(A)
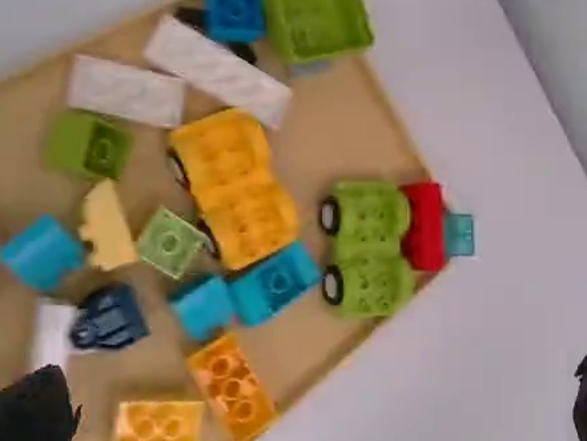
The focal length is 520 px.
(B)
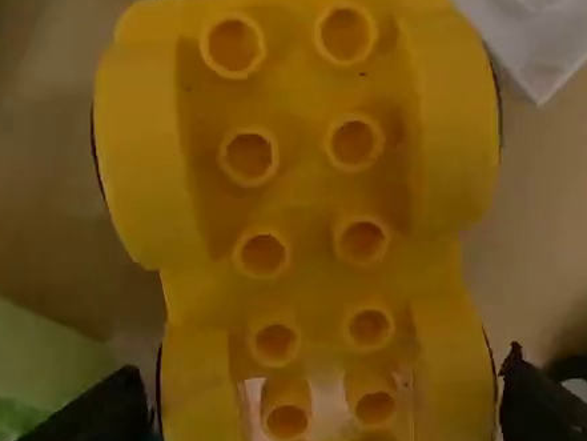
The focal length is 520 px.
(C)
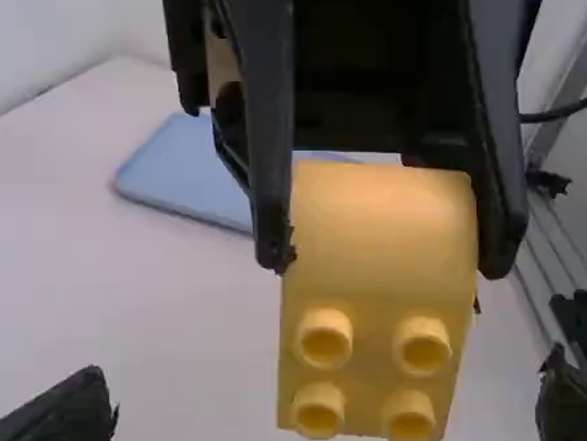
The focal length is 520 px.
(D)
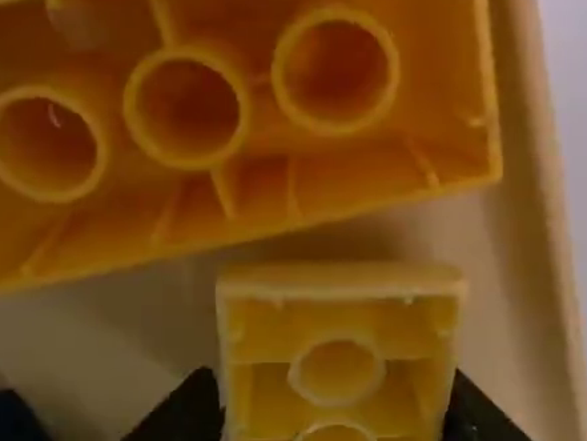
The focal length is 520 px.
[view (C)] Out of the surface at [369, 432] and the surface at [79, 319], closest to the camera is the surface at [369, 432].
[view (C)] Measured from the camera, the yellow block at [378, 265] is 83 millimeters away.
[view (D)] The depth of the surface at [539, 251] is 90 millimeters.
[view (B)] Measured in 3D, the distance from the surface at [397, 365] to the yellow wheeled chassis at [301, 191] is 36 millimeters.
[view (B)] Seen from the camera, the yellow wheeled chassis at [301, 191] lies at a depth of 81 millimeters.
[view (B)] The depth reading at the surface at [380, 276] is 86 millimeters.
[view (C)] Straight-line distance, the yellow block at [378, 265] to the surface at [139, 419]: 332 millimeters.
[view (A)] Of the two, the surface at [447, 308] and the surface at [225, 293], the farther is the surface at [447, 308].
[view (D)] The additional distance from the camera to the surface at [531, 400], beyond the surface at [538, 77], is 31 millimeters.
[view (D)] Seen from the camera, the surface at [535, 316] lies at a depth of 97 millimeters.
